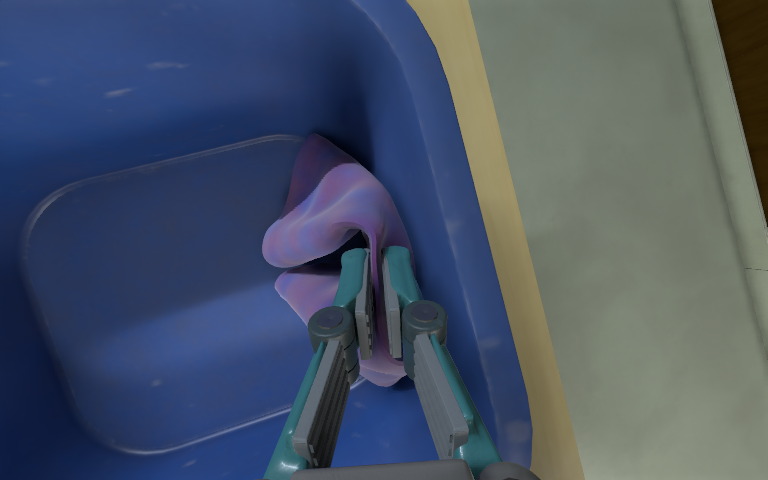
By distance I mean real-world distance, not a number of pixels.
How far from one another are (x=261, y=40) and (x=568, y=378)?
1.39 m

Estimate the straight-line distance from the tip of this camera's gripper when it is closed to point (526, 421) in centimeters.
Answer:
9.6

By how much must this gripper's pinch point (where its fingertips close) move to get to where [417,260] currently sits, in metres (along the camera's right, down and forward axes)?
(0.023, -0.008, 0.047)

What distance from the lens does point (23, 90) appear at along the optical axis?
0.15 metres

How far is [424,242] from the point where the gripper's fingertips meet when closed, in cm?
4.2

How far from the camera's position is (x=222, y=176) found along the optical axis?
0.853ft

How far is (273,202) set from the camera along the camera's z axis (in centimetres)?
26.6

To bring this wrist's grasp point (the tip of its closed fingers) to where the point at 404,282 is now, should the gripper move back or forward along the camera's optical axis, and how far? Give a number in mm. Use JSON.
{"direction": "back", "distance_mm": 19}

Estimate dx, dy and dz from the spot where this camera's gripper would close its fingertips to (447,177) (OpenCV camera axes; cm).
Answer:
(3.1, -4.8, -0.1)

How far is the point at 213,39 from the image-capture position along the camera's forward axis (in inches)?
6.11

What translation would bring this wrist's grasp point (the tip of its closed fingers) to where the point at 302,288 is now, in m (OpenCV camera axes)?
(-0.050, 0.011, 0.062)

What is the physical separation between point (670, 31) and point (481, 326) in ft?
5.42

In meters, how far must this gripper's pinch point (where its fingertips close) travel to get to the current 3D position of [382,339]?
0.02

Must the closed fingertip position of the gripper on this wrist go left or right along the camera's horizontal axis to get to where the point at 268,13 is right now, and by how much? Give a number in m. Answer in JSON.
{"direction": "left", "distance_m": 0.053}

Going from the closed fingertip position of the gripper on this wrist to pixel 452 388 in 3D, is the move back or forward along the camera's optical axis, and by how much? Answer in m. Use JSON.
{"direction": "back", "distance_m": 0.059}

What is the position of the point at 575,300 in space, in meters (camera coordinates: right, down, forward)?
(0.716, 0.226, 1.136)

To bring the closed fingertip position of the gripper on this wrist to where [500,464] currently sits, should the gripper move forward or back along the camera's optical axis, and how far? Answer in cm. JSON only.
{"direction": "back", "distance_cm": 7.5}

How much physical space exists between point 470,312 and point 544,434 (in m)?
0.27

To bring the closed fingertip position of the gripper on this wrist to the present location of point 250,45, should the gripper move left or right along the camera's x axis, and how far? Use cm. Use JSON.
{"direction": "left", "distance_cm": 6.9}

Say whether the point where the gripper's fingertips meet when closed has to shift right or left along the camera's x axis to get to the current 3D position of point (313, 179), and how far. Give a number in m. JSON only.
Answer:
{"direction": "left", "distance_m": 0.047}
